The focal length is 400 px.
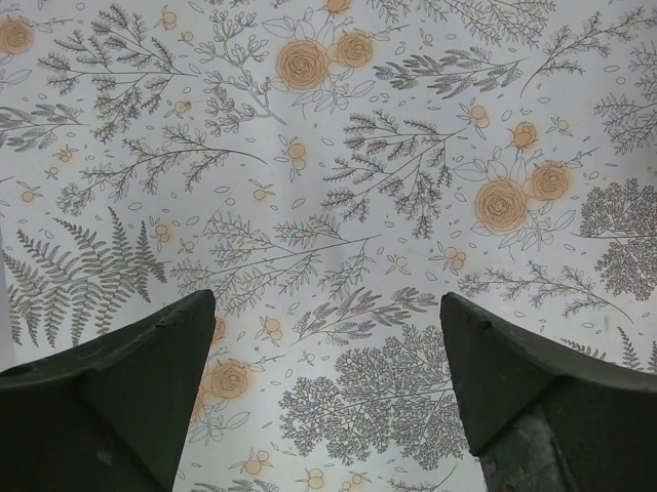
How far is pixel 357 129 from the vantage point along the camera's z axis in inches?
11.75

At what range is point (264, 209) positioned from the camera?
0.978 ft

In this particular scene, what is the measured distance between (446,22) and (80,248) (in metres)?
0.325

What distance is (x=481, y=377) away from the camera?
0.108 meters

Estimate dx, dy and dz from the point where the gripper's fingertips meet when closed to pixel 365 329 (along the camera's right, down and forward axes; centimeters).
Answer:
(2.8, 4.0, 14.6)

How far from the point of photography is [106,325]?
0.298 meters

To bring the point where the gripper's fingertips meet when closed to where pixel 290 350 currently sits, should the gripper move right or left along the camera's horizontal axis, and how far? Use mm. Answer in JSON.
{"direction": "left", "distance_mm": 28}

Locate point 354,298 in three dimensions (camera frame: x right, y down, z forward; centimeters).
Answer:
(1.8, 3.6, 29.6)

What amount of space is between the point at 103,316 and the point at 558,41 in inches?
15.77

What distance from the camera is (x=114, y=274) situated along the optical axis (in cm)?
29.9

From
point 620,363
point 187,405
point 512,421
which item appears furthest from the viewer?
point 620,363

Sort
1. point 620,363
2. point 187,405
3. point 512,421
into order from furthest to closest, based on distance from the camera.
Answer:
point 620,363 > point 187,405 > point 512,421

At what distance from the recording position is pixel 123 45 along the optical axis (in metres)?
0.302

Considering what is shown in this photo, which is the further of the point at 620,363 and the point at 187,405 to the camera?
the point at 620,363

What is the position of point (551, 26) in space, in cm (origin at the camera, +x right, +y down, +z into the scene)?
(16.7, -16.9, 29.8)

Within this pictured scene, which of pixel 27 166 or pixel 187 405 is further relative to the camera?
pixel 27 166

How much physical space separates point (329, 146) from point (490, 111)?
0.405 ft

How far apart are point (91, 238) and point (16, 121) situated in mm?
107

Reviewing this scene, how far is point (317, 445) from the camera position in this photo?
29.5 cm

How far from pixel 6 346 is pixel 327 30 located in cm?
34.2

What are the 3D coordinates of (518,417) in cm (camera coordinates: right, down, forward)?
(4.2, 3.7, 8.7)

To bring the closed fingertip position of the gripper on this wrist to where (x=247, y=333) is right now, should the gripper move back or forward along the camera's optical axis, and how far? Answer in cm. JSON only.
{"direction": "forward", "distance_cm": 14.7}

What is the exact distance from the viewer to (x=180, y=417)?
0.118 metres

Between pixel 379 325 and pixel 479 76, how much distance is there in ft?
0.660

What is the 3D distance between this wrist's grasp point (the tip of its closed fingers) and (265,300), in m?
0.156

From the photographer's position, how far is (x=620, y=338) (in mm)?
293
